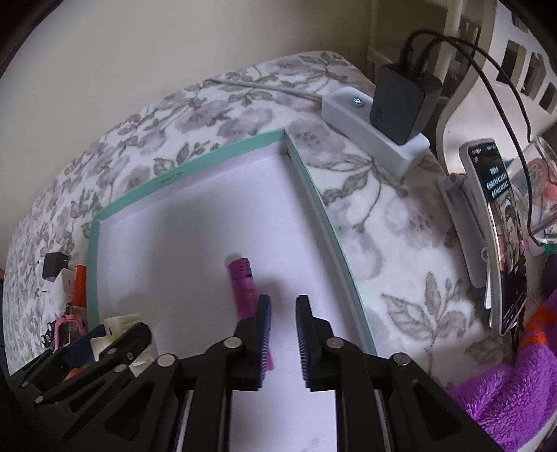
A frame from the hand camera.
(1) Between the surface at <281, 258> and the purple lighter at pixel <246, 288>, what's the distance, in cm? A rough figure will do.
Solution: approx. 4 cm
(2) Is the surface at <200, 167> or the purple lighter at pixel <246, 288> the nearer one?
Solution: the purple lighter at pixel <246, 288>
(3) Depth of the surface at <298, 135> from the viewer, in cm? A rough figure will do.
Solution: approx. 22 cm
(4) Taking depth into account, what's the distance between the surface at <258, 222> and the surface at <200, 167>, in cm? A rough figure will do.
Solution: approx. 8 cm
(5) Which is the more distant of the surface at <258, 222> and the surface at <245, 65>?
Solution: the surface at <245, 65>
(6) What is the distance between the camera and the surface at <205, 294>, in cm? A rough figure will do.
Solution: approx. 16 cm
